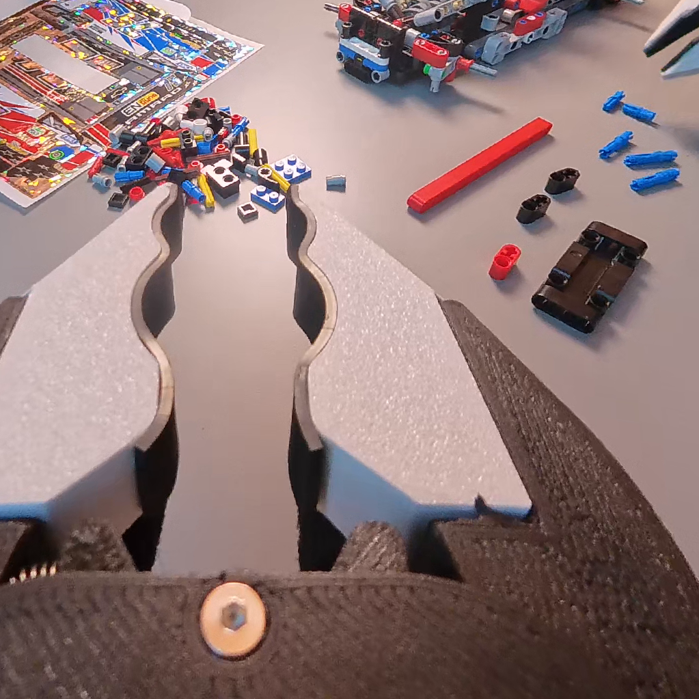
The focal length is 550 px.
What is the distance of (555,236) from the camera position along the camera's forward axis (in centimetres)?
26.5

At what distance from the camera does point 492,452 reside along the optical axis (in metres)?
0.079

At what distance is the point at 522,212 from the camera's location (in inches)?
10.40

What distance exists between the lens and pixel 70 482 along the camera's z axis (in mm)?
64

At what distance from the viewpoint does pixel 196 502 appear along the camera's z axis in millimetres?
182

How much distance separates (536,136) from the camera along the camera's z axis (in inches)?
11.72

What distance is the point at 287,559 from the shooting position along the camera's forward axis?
0.178m

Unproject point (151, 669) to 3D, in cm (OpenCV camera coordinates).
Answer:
(-1.8, 2.6, 5.1)

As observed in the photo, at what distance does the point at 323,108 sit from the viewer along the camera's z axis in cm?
30.8

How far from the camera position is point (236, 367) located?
210mm

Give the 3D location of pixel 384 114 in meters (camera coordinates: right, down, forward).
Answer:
(0.019, -0.138, 0.308)
